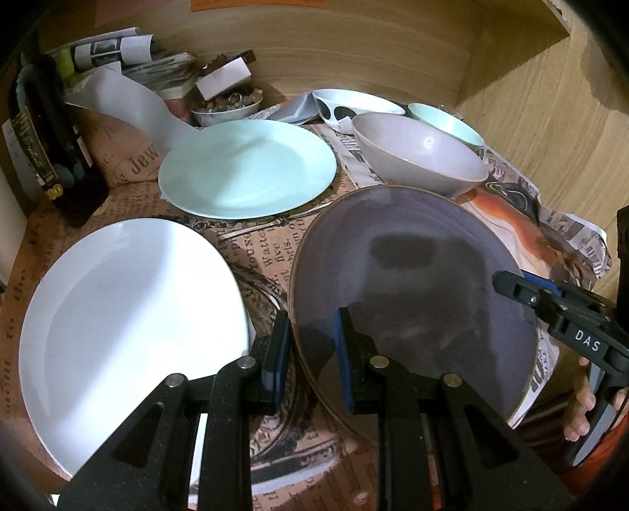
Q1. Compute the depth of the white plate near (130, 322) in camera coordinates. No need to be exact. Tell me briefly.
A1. Depth: 0.12 metres.

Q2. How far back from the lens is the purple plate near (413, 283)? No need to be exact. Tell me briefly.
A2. About 0.16 metres.

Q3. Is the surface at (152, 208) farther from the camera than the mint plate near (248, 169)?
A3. No.

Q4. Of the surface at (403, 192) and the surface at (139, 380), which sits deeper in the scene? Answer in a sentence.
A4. I'd go with the surface at (403, 192).

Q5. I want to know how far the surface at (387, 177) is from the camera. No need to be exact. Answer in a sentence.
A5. I'd estimate 0.22 metres.

